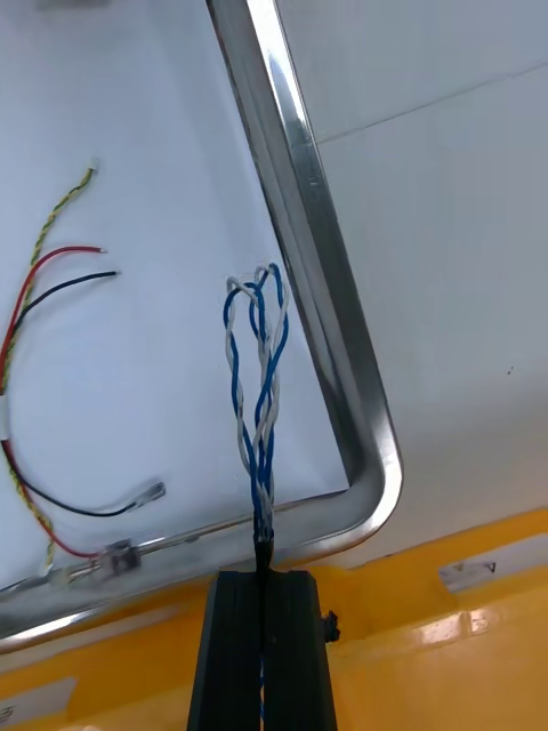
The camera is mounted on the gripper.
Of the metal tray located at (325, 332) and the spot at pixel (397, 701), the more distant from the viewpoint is the spot at pixel (397, 701).
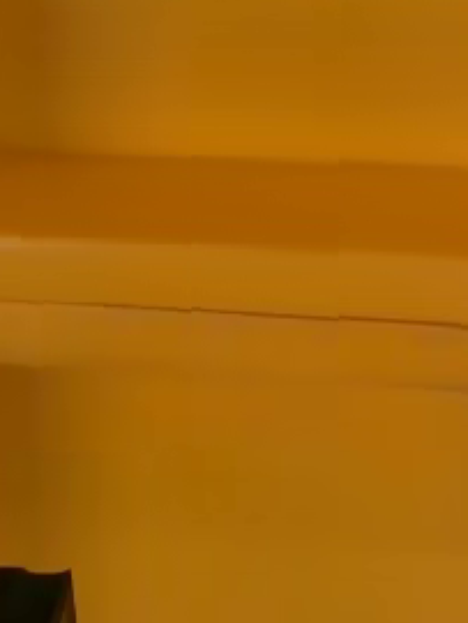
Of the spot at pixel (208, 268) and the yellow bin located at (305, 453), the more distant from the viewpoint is the yellow bin located at (305, 453).
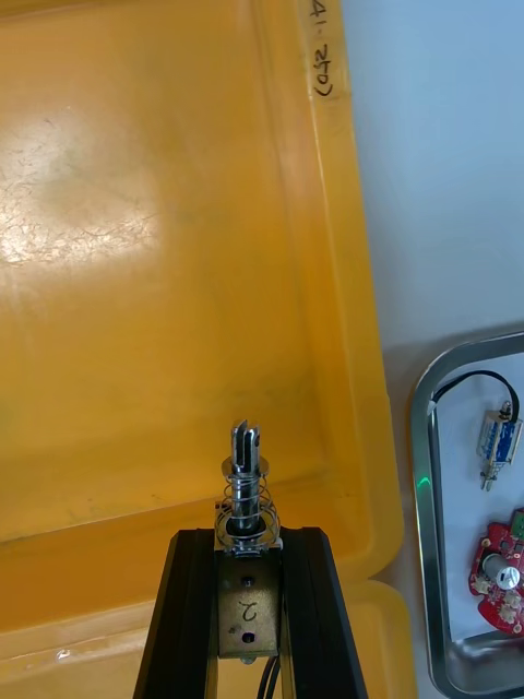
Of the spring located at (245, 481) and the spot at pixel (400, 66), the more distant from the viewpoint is the spot at pixel (400, 66).
